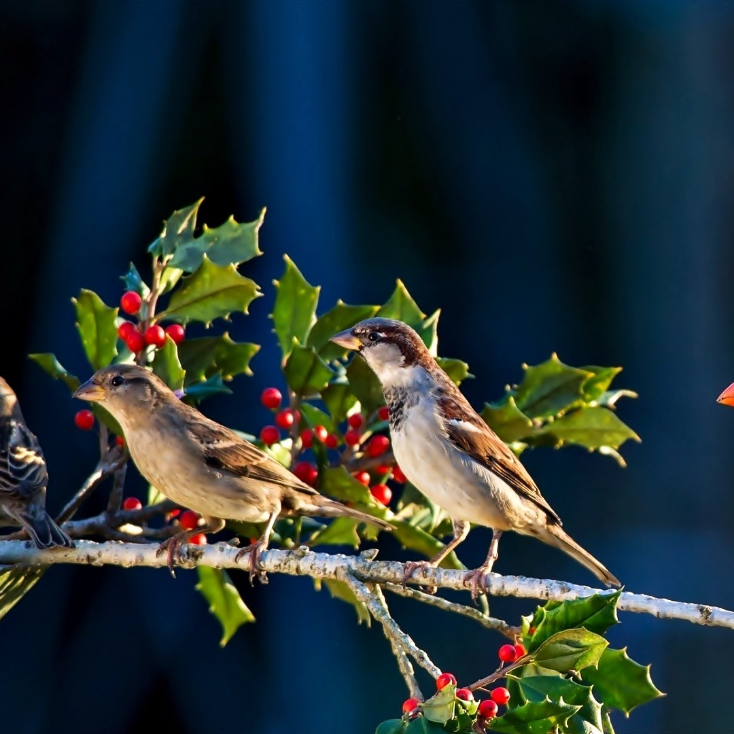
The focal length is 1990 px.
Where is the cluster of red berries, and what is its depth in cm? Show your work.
Location: (466, 694)
Endpoints: (406, 715), (527, 654)
Size in the image = √((527 - 406)² + (715 - 654)²) = 136 px
True size ≈ 5.4 cm
Depth = focal length · true size / size in the image = 1990 · 5.4 / 136 = 79.0 cm
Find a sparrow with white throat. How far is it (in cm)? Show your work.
Location: (205, 461)
Endpoints: (85, 383), (388, 527)
Size in the image = √((388 - 85)² + (527 - 383)²) = 335 px
True size ≈ 15.8 cm
Depth = focal length · true size / size in the image = 1990 · 15.8 / 335 = 93.9 cm
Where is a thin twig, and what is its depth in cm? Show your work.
Location: (455, 609)
Endpoints: (382, 584), (517, 633)
Size in the image = √((517 - 382)² + (633 - 584)²) = 144 px
True size ≈ 6.2 cm
Depth = focal length · true size / size in the image = 1990 · 6.2 / 144 = 85.7 cm
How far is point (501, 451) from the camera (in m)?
0.957
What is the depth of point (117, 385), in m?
0.904
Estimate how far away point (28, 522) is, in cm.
89.3
